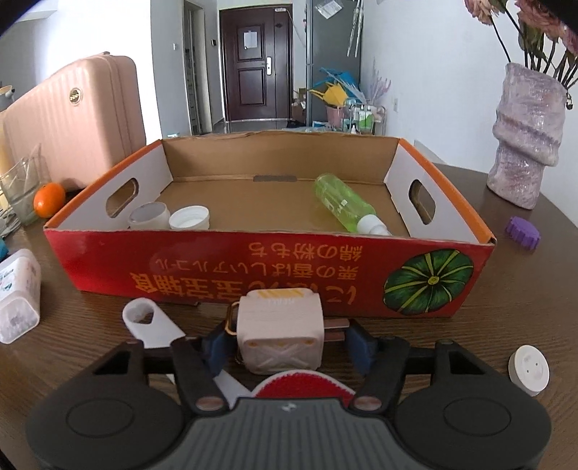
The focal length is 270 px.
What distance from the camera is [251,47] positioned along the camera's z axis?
3.338 m

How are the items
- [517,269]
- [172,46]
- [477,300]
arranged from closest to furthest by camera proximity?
[477,300] → [517,269] → [172,46]

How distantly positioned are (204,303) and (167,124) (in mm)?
2933

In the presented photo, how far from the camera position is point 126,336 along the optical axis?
16.4cm

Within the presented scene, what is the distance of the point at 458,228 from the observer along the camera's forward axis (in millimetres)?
168

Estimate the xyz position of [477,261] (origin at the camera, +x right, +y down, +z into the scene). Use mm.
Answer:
(114, 0, 135)

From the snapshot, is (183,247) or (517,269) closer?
(183,247)

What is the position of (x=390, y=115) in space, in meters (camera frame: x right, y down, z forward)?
(0.679, -0.988, 1.546)

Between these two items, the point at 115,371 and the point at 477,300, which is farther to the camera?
the point at 477,300

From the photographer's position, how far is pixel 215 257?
0.148m

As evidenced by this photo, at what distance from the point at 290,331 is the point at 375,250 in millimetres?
61

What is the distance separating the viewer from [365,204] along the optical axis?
23.4 centimetres

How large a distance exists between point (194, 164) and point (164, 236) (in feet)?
0.807

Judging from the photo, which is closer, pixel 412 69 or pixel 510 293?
pixel 510 293

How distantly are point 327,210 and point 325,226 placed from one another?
0.102ft

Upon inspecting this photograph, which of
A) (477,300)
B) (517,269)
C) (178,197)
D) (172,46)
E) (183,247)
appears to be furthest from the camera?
(172,46)

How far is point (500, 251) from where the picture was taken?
0.786 ft

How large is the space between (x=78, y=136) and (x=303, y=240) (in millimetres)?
429

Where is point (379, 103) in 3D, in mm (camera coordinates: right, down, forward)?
(690, -1217, 1732)

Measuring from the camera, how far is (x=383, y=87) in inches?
62.95

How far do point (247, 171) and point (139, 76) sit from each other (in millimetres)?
2660

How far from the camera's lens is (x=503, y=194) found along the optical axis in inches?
13.55

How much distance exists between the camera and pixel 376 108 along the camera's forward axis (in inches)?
62.09
